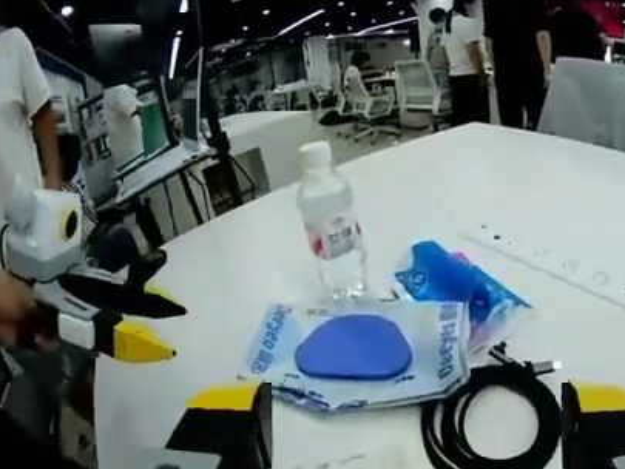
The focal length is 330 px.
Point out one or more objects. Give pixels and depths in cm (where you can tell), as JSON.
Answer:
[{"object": "coiled black cable", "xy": [491, 420]}, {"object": "clear water bottle", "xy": [332, 227]}, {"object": "blue packet", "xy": [446, 278], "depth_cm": 33.1}, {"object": "white power strip", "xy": [559, 269], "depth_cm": 31.8}]

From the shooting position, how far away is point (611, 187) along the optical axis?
44.3 cm

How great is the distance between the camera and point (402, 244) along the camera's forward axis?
1.526ft

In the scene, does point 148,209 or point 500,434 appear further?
point 148,209

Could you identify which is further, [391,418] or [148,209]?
[148,209]

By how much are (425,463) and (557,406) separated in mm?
116

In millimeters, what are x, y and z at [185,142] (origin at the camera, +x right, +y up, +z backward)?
(-404, 273, -932)

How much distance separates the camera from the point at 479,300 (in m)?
0.285

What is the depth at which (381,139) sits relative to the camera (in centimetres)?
379.2

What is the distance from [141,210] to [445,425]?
227.3cm

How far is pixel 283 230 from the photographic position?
60.5 cm

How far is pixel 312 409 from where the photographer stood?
10.70 inches

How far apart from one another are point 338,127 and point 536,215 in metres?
4.586

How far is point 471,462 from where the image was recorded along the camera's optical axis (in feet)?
0.568

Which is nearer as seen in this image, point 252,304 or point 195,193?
point 252,304

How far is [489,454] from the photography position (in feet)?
0.584

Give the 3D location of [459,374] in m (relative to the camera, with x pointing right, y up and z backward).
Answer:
(0.109, -0.111, -0.221)

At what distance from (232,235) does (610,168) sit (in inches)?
33.80
